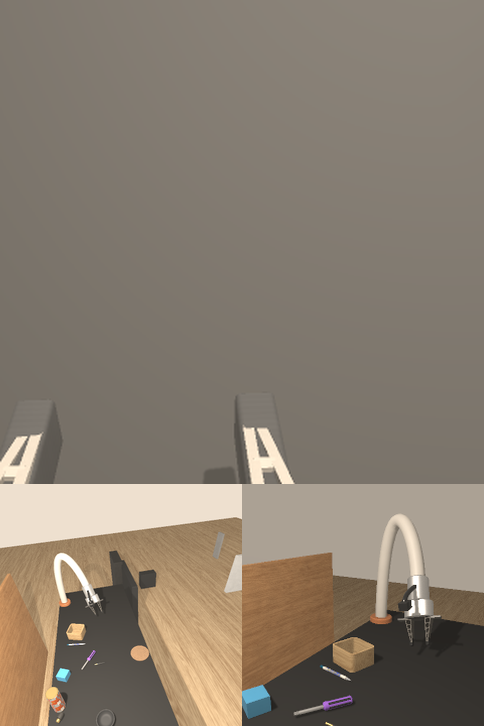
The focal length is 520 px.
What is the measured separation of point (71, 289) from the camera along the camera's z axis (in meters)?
0.17

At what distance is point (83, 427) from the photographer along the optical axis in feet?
0.56

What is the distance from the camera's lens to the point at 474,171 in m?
0.15

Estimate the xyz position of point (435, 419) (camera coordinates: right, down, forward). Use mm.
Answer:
(55, 50, 158)

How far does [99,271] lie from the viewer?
6.65 inches

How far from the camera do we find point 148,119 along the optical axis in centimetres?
16.5

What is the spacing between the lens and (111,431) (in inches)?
6.69

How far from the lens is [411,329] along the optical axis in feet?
0.52

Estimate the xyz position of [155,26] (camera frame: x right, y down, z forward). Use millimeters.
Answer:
(-28, -70, 164)

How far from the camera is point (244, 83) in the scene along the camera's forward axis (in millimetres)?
161

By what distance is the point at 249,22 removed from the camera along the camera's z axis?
16.1 centimetres

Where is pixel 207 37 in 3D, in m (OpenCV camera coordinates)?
(-0.011, -0.065, 0.162)
